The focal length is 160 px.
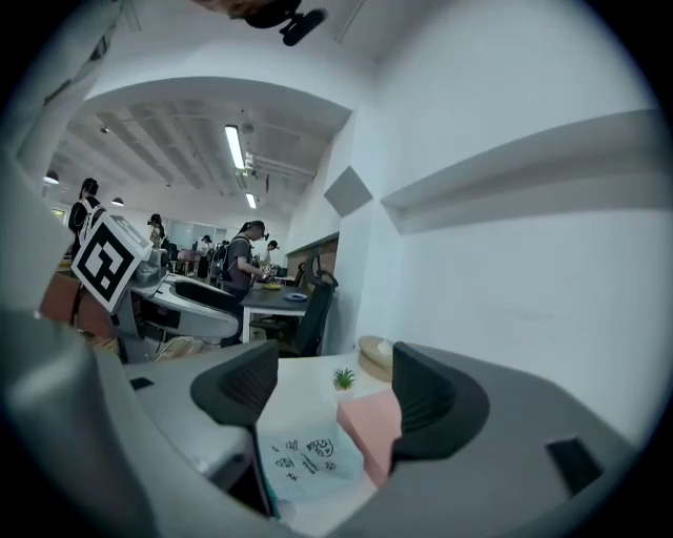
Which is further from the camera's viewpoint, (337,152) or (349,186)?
(337,152)

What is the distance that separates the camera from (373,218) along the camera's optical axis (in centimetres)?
74.9

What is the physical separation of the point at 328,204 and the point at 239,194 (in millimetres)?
4079

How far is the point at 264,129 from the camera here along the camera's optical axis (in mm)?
1972

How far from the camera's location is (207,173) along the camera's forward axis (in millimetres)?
3314

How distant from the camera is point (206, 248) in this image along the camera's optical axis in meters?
3.942

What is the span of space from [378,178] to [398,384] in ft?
2.865

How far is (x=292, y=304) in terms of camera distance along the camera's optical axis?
56.15 inches

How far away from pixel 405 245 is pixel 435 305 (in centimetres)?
33.4

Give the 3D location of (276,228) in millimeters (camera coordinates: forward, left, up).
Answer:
(4595, 1838, 1152)

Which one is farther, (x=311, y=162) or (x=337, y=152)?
(x=311, y=162)

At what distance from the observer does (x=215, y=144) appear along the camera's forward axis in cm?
236.8

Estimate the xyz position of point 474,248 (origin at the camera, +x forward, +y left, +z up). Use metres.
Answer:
(0.445, -0.480, 0.061)

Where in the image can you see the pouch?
(305, 460)

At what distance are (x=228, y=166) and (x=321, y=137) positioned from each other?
2866 mm

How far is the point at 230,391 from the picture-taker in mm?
47

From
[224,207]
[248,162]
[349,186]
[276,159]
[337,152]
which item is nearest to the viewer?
[349,186]

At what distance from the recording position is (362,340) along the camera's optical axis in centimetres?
58.7
